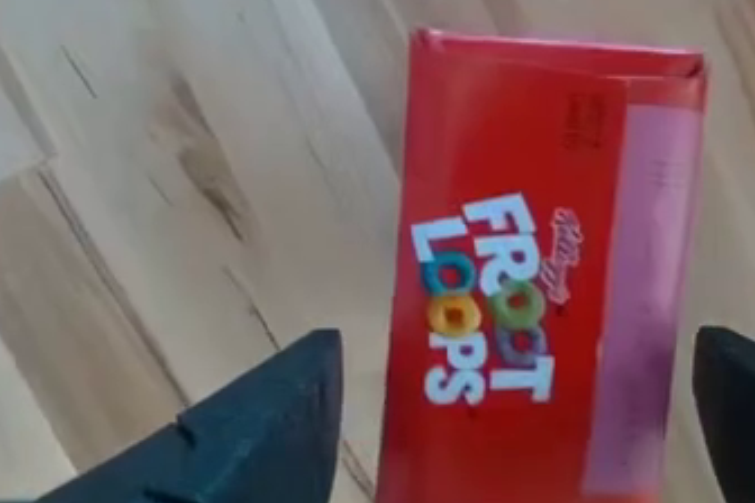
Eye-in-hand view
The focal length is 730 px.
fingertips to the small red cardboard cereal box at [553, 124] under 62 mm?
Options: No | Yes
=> Yes
